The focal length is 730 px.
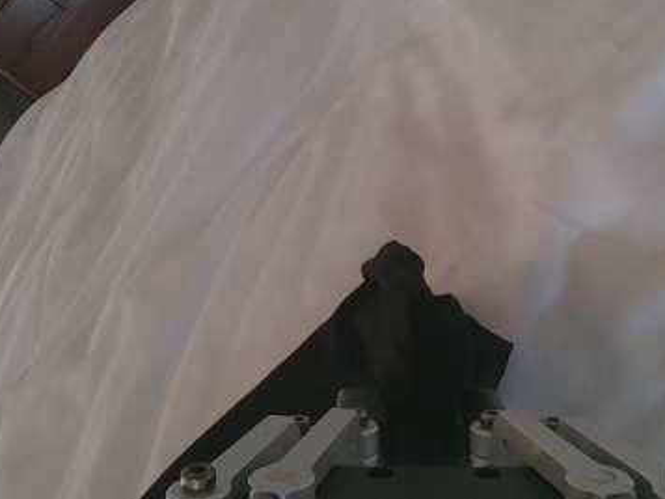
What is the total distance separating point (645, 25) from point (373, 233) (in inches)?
5.69

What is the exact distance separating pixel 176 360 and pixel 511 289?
0.214 metres

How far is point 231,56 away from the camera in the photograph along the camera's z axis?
64.3 centimetres

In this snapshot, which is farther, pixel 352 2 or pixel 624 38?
pixel 352 2

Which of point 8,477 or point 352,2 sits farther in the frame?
point 352,2

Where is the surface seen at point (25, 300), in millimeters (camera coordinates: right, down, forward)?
(-261, 44, 640)

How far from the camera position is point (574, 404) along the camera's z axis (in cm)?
21.1

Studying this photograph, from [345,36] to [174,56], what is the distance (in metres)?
0.409

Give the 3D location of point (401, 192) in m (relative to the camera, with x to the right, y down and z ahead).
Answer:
(0.033, -0.027, 0.340)

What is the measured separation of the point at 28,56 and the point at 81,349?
2.805 meters

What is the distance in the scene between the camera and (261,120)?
0.524 meters

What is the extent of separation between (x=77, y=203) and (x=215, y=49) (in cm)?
20.2

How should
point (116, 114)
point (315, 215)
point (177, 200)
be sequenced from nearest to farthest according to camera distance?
point (315, 215)
point (177, 200)
point (116, 114)

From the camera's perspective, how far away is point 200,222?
1.602 feet

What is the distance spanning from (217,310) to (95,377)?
0.348 feet

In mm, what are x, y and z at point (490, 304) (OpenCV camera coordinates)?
(57, 20, 258)

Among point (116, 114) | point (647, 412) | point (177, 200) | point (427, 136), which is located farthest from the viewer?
point (116, 114)

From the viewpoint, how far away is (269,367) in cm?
33.6

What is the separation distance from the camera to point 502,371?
23.5 centimetres

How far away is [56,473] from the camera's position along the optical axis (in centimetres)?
42.0

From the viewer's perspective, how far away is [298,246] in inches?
15.00

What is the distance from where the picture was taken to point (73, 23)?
2.921 metres
